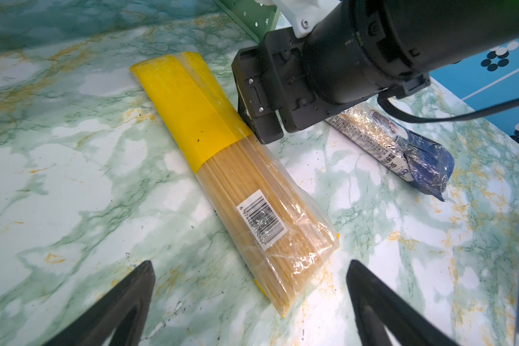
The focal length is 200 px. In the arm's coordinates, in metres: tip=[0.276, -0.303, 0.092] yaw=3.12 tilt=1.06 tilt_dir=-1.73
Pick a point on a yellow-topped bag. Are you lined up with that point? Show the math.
Yellow-topped bag: at (285, 237)
Going straight down, the gripper lands at: (224, 281)
Gap right in the image ≈ 0.040 m
Gap up in the image ≈ 0.025 m
Image right, in the arm's axes = (cos(yaw), sin(yaw)) = (cos(3.12), sin(3.12)) = (-1.000, 0.022)
Image up, in the arm's axes = (-sin(yaw), cos(yaw)) = (-0.022, -1.000)
Move = gap right × image right + gap up × image up = 0.040 × (-1.000, 0.022) + 0.025 × (-0.022, -1.000) = (-0.041, -0.024) m
Goal = tip + move = (0.276, -0.303) + (-0.041, -0.024) = (0.235, -0.327) m
Distance to move = √((-0.041)² + (-0.024)²) = 0.048 m
Lined up (within 0.02 m)? 0.048 ≥ 0.02, so no
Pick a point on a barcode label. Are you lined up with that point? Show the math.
Barcode label: at (267, 227)
Going straight down, the gripper lands at: (224, 281)
Gap right in the image ≈ 0.027 m
Gap up in the image ≈ 0.032 m
Image right, in the arm's axes = (cos(yaw), sin(yaw)) = (cos(3.12), sin(3.12)) = (-1.000, 0.022)
Image up, in the arm's axes = (-sin(yaw), cos(yaw)) = (-0.022, -1.000)
Move = gap right × image right + gap up × image up = 0.027 × (-1.000, 0.022) + 0.032 × (-0.022, -1.000) = (-0.028, -0.031) m
Goal = tip + move = (0.276, -0.303) + (-0.028, -0.031) = (0.248, -0.334) m
Distance to move = √((-0.028)² + (-0.031)²) = 0.042 m
Lined up (within 0.02 m)? 0.042 ≥ 0.02, so no
